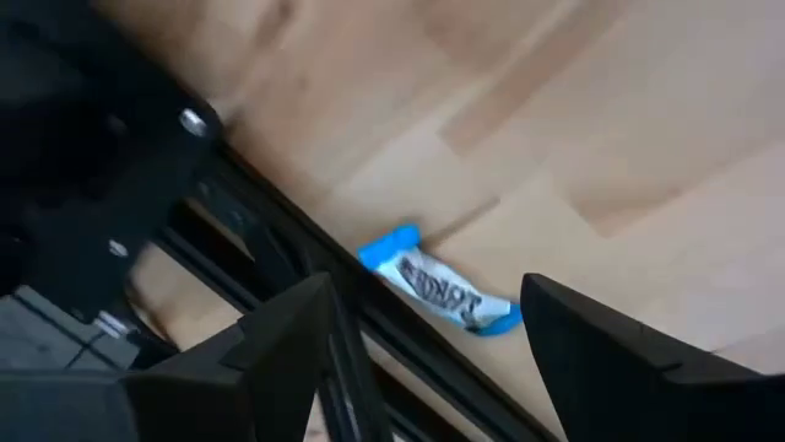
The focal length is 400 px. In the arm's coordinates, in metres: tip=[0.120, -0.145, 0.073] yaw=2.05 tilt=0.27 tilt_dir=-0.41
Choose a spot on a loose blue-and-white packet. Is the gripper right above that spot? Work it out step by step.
Loose blue-and-white packet: at (438, 291)
Going straight down, the gripper lands at: (457, 175)
Gap right in the picture ≈ -0.004 m
Gap up in the picture ≈ -0.059 m
Picture right, in the arm's axes = (cos(yaw), sin(yaw)) = (cos(2.05), sin(2.05)) = (-0.461, 0.887)
Picture up, in the arm's axes = (-sin(yaw), cos(yaw)) = (-0.887, -0.461)
Move = gap right × picture right + gap up × picture up = -0.004 × (-0.461, 0.887) + (-0.059) × (-0.887, -0.461) = (0.054, 0.024) m
Goal = tip + move = (0.120, -0.145) + (0.054, 0.024) = (0.174, -0.121) m
Length of the move = √(0.054² + 0.024²) = 0.059 m
Lined up (within 0.02 m)? 0.059 ≥ 0.02, so no
